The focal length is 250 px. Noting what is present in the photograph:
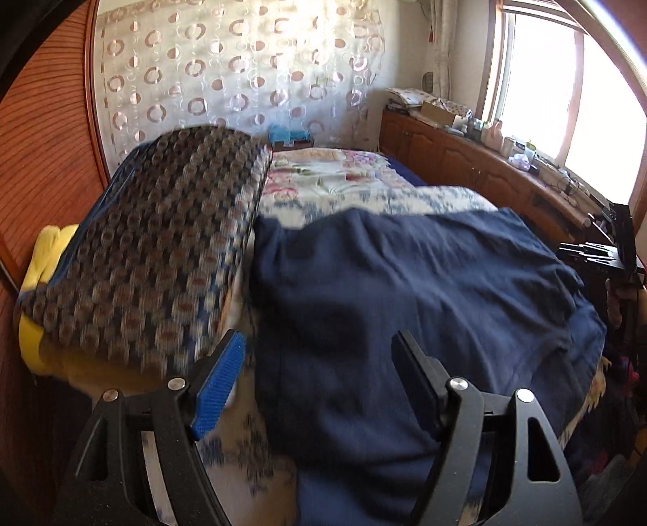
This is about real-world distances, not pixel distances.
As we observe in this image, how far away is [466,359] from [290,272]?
0.163m

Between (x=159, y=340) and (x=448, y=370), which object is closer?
(x=159, y=340)

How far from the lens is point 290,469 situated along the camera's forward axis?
121mm

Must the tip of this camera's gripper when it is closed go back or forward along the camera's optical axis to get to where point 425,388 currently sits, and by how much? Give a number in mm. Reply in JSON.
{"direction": "back", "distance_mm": 60}

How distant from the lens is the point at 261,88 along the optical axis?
4.560ft

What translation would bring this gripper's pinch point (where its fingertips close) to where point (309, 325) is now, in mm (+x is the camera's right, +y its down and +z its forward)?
(-5, 3, 41)

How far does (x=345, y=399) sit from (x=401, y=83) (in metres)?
2.335

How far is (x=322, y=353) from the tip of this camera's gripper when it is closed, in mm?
37

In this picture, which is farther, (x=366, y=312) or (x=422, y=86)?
(x=422, y=86)

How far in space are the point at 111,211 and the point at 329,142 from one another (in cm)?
195.1

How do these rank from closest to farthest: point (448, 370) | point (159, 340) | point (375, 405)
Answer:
point (159, 340) → point (375, 405) → point (448, 370)

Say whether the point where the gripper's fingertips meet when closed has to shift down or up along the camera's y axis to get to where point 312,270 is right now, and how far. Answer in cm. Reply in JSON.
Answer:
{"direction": "up", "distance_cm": 3.6}

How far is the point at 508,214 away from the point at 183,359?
54.7cm

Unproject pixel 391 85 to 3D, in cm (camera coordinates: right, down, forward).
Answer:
(61.1, -156.2, 159.2)

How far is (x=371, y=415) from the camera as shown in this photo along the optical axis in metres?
0.136

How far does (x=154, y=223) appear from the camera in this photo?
0.164 metres

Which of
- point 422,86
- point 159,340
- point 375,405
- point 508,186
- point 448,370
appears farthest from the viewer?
point 422,86

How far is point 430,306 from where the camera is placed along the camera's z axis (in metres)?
0.192

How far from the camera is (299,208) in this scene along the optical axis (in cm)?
33.2

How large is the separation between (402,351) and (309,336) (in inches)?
3.38

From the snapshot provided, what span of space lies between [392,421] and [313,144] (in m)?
1.848

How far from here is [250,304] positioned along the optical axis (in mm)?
212

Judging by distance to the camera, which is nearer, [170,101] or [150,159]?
[150,159]

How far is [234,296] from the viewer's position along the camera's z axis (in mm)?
188

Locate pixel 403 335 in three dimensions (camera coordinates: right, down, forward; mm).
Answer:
(35, 26, 97)

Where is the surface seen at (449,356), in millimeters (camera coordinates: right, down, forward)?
(104, 66, 170)

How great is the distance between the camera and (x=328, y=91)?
1.528 metres
